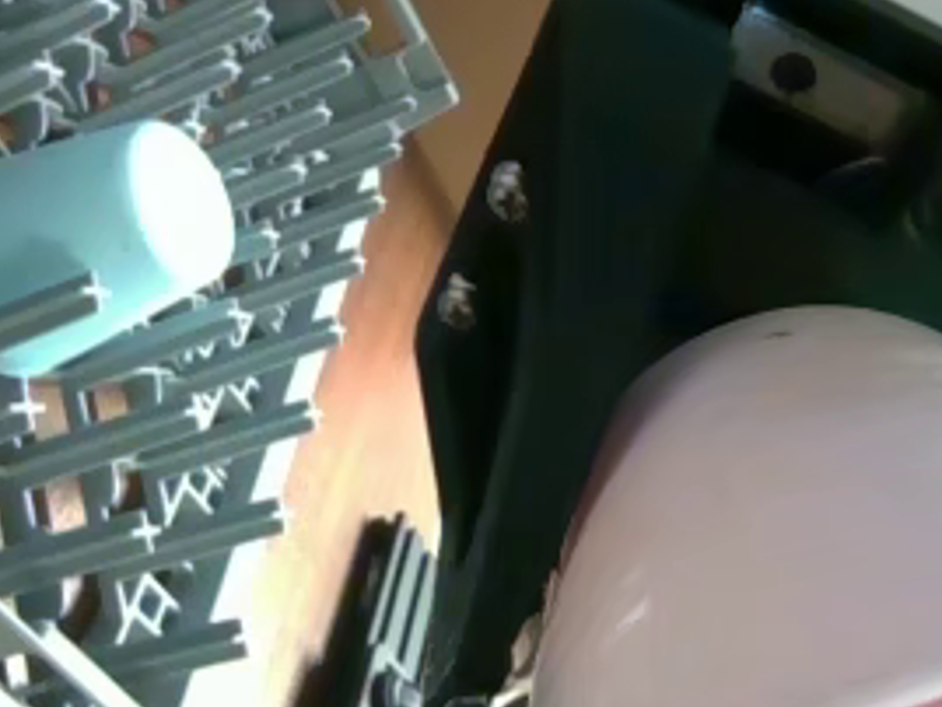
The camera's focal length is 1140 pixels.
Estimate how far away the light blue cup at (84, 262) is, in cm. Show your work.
Actual span ≈ 6.6 cm
Endpoints: (28, 156), (122, 332)
Span in the image = √((122 − 28)² + (332 − 156)²) = 200 px
Depth = focal length × actual span / span in the image = 1140 × 6.6 / 200 = 37.6 cm
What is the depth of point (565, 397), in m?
0.12
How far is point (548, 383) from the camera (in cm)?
12.0
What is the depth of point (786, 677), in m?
0.06
